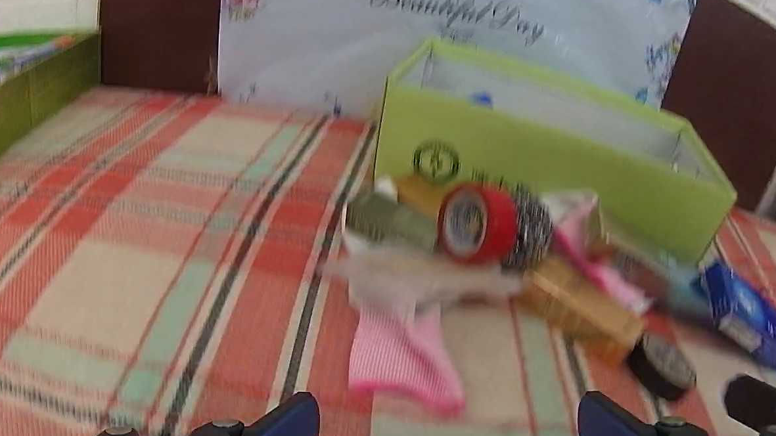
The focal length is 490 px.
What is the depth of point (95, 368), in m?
0.194
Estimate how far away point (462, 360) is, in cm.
26.2
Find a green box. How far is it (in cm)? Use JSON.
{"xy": [650, 167], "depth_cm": 32.7}
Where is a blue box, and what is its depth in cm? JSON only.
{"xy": [741, 312], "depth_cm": 29.8}
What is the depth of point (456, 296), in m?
0.298
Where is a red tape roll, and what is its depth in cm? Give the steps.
Pixel: (478, 215)
Opposite edges: (477, 184), (477, 263)
Apparent size = 263 − 184 = 79 px
True size ≈ 4.4 cm
Depth = focal length × true size / apparent size = 490 × 4.4 / 79 = 27.3 cm
